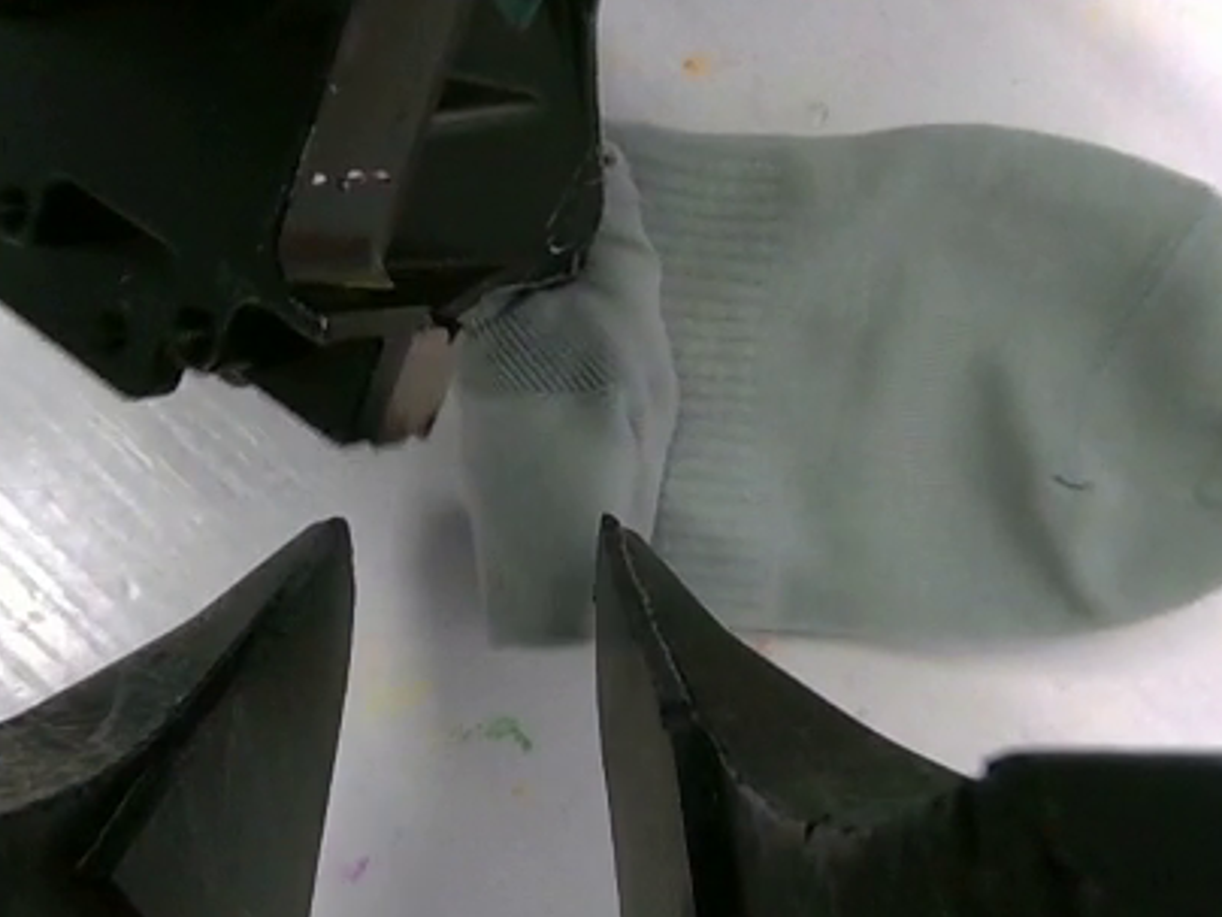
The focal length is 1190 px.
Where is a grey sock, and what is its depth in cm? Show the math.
Pixel: (993, 367)
Endpoints: (961, 128), (961, 637)
Apparent span = 637 - 128 = 509 px
True span ≈ 7.8 cm
Distance from the camera = focal length × true span / apparent span = 1190 × 7.8 / 509 = 18.2 cm
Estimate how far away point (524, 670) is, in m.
0.181
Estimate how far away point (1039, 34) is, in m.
0.196
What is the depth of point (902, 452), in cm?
18.2
